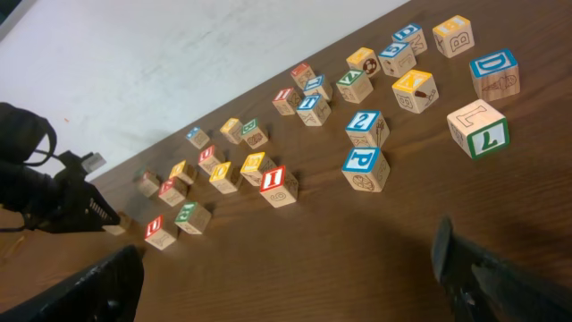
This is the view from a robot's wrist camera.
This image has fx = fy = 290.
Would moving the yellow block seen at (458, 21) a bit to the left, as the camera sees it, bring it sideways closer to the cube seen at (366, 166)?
Yes
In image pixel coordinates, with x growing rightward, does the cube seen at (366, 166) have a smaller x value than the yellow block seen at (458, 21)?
Yes
